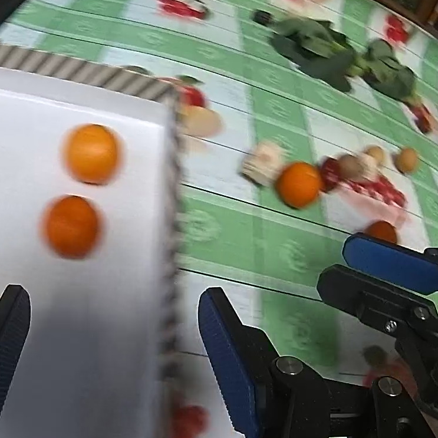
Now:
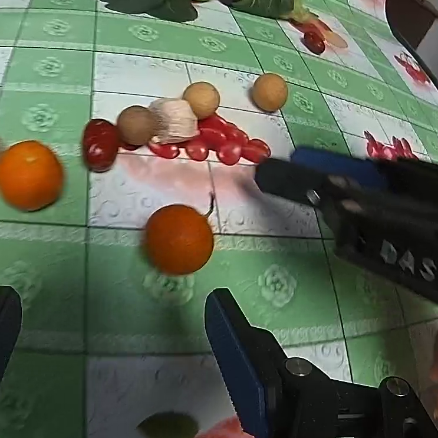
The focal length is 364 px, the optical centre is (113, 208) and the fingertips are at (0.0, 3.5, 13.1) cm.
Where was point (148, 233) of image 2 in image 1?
[371, 234]
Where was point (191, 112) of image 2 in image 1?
[376, 166]
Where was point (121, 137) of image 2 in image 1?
[339, 172]
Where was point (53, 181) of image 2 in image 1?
[315, 192]
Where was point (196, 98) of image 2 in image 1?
[374, 156]
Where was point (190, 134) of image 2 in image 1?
[373, 179]
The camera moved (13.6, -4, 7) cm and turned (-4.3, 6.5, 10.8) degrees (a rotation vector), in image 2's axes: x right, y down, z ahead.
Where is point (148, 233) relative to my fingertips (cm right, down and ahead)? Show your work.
Same point in image 1: (371, 234)
Lens distortion: too large to triangulate
Estimated depth ≈ 15.2 cm
Right of the camera = (x - centre x) * depth / focal length = (148 - 113) * 15.2 / 364 = 1.5 cm
Down from the camera = (y - centre y) * depth / focal length = (233 - 208) * 15.2 / 364 = 1.0 cm
From the fingertips = (right, down, depth) - fingertips = (1.5, 1.0, 15.2) - (0.0, 3.5, 13.1) = (1.5, -2.5, 2.1) cm
Between the fingers? no
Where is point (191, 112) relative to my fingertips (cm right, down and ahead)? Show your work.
Same point in image 1: (376, 166)
Lens distortion: too large to triangulate
Estimated depth ≈ 19.2 cm
Right of the camera ≈ 4.3 cm
Down from the camera ≈ -5.3 cm
From the fingertips = (right, down, depth) - fingertips = (4.3, -5.3, 19.2) - (0.0, 3.5, 13.1) = (4.3, -8.8, 6.1) cm
Between the fingers? no
